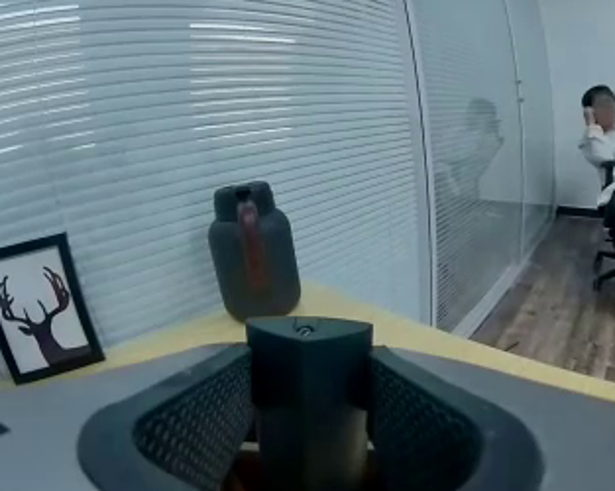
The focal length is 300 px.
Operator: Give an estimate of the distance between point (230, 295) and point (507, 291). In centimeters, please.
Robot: 168.0 centimeters
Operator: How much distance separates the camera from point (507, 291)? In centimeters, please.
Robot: 153.7 centimeters
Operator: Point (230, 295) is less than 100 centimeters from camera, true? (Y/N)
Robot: Y
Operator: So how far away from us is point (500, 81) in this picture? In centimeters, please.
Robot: 116.0 centimeters
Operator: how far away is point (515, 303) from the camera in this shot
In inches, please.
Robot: 56.2 inches
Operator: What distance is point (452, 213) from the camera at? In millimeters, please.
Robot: 1015 millimeters
